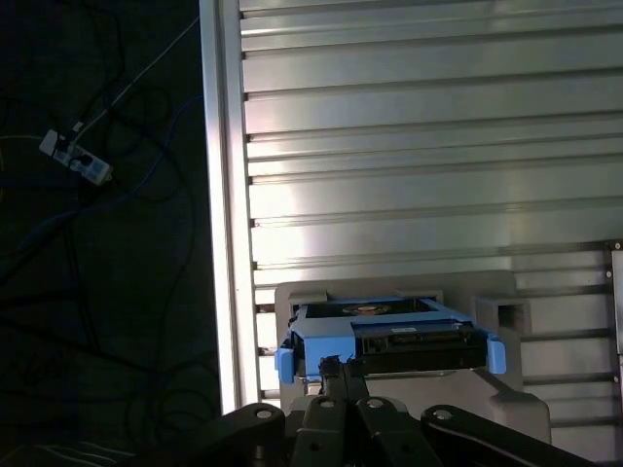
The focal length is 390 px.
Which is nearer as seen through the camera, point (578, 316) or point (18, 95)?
point (578, 316)

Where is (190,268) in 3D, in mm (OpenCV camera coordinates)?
(-367, 91, 1167)

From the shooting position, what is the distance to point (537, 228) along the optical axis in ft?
1.14

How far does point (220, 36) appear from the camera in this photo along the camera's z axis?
0.37m

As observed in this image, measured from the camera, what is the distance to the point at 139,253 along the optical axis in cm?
117.0

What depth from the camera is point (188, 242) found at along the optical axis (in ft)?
3.83

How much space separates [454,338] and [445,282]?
155 mm

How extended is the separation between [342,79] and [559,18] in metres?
0.21

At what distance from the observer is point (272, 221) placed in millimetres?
359

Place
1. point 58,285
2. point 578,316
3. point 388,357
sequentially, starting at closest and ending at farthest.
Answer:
point 388,357 → point 578,316 → point 58,285

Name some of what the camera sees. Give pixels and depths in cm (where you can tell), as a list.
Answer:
- disk (404, 348): 19.8 cm
- grey holder (467, 394)

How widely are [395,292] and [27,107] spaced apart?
134.8 cm

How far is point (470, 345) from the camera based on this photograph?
0.20 m

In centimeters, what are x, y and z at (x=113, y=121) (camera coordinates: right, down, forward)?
(-61.1, -36.1, 117.9)

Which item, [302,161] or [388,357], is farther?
[302,161]

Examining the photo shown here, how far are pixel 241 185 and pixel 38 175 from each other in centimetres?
113.5

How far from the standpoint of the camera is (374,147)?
35.4 cm

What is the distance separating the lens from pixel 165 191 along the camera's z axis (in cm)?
117.3
